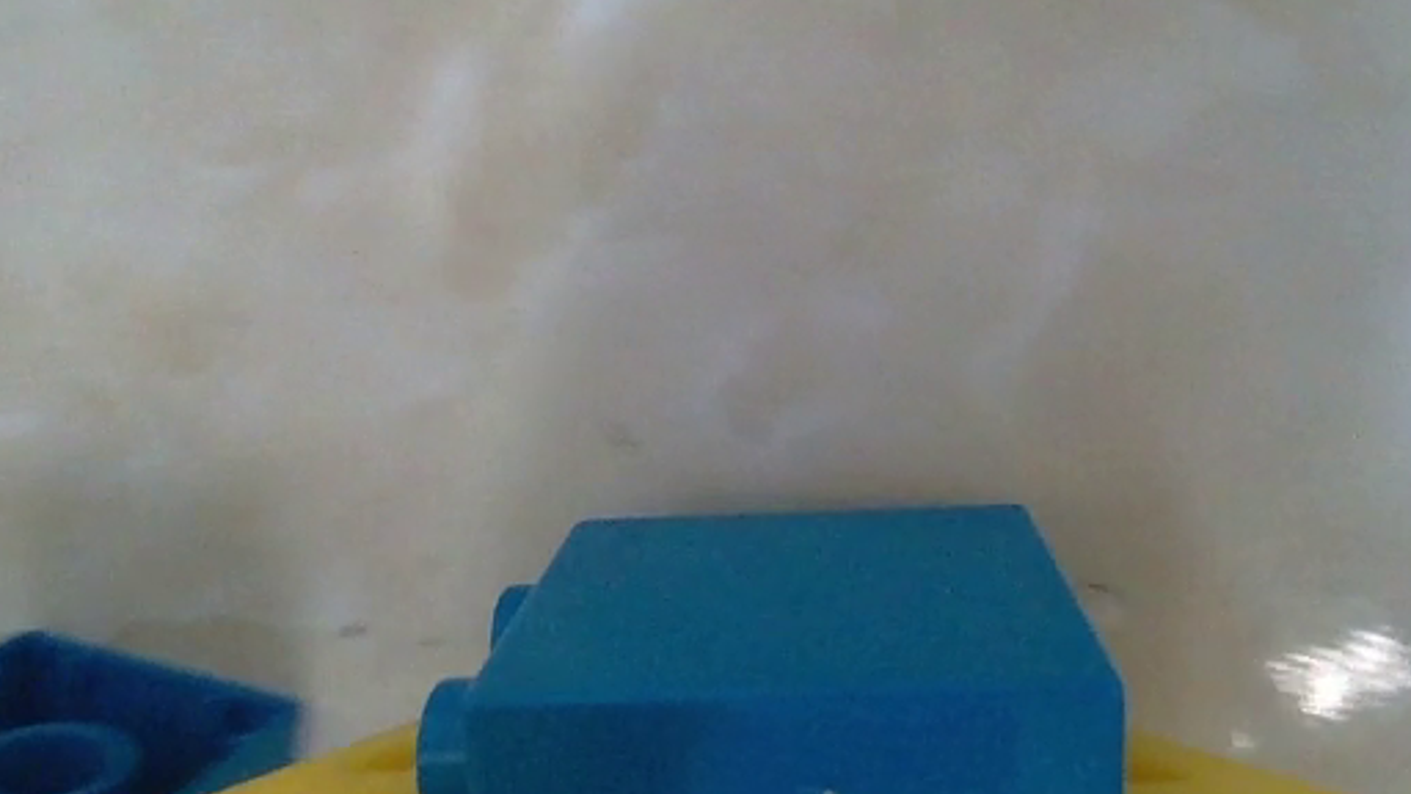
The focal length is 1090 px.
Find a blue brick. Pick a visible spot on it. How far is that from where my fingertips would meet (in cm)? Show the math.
Where the fingertips would meet: pixel (754, 771), depth: about 9.3 cm
Blue brick: pixel (792, 762), depth: about 6.6 cm
Forward = object depth - fingertip depth = 6.6 - 9.3 = -2.7 cm
Right of the fingertips: about 0.2 cm
Down from the fingertips: about -1.1 cm
Total distance = sqrt(forward^2 + right^2 + down^2) = sqrt((-2.7)^2 + 0.2^2 + (-1.1)^2) = 2.9 cm
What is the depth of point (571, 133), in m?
0.097
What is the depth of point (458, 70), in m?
0.098
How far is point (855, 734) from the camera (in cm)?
6.6
